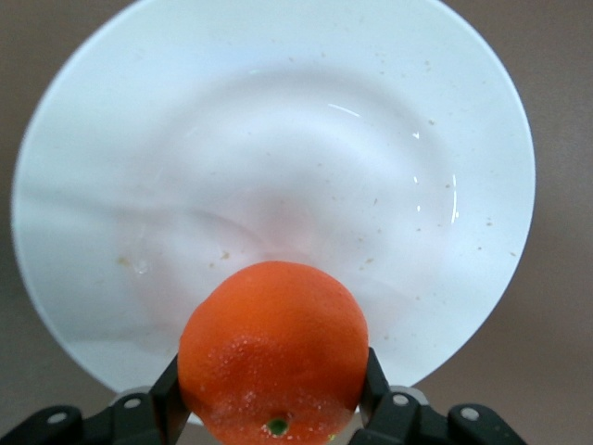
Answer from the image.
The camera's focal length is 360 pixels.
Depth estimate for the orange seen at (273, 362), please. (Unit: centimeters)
11.9 centimeters
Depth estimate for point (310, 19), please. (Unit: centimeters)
12.8 centimeters
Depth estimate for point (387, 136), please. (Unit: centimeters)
15.9 centimeters
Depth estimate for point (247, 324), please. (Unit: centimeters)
12.4 centimeters
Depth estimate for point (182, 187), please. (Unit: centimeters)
15.6 centimeters
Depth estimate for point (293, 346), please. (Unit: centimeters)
12.1 centimeters
